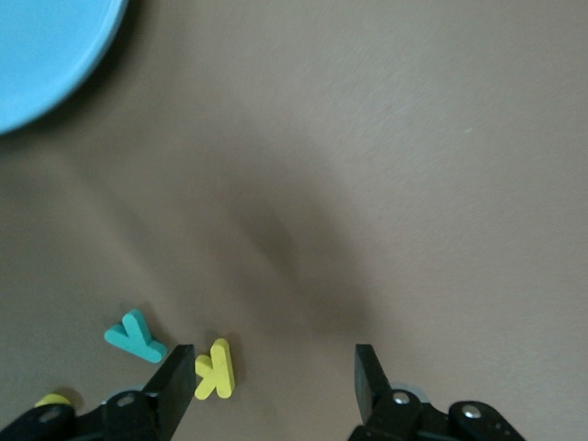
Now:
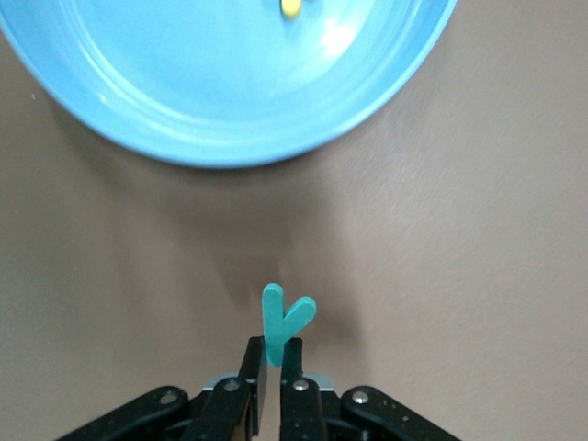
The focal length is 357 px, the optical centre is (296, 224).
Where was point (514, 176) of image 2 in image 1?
[286, 47]
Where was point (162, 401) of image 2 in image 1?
on the gripper
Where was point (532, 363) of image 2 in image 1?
[373, 209]
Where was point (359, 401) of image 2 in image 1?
on the gripper
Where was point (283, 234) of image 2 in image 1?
[117, 176]
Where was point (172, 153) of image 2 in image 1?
out of view
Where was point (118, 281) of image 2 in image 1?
[7, 268]
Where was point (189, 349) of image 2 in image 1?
[87, 304]
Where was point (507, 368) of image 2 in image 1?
[354, 222]
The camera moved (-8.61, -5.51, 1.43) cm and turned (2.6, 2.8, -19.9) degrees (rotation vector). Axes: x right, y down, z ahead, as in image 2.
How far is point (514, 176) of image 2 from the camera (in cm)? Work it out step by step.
In image 1: (286, 47)
Lens distortion: small
Corrected for the turn = (286, 47) rotated by (-2.6, -2.8, 19.9) degrees = (326, 71)
Disparity in x = 326 − 514 = -188 px
Pixels from centre = 326 − 296 = 30 px
Depth = (focal length × move right − pixels from centre × move ahead) ÷ disparity = (357 × (-8.61) − 30 × 1.43) ÷ (-188) = (-3073.77 − 42.9) ÷ (-188) = -3116.67 ÷ (-188) = 16.6 cm
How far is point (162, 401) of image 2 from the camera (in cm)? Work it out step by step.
In image 1: it moves with the camera, so can't triangulate
Depth ≈ 10.7 cm
